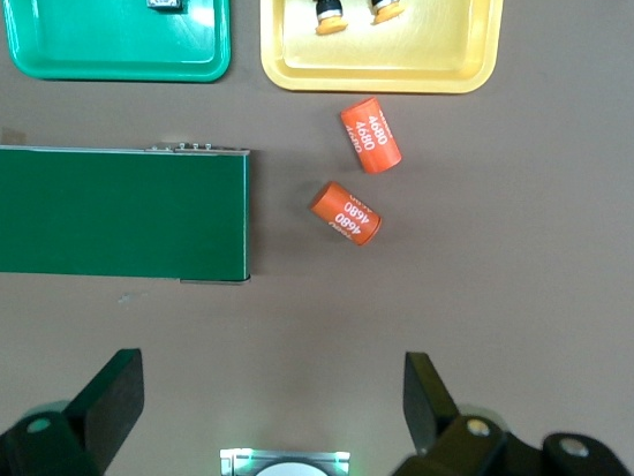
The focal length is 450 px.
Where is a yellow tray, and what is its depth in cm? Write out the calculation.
Pixel: (438, 48)
Opposite edges: (262, 8), (502, 8)
Span in pixels = 502 - 262 = 240 px
Actual span ≈ 26.5 cm
Depth = focal length × actual span / span in pixels = 450 × 26.5 / 240 = 49.7 cm
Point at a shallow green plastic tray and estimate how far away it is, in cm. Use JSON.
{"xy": [69, 32], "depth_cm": 52.2}
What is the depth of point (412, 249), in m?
0.591
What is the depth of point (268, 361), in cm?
63.9
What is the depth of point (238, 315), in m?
0.620
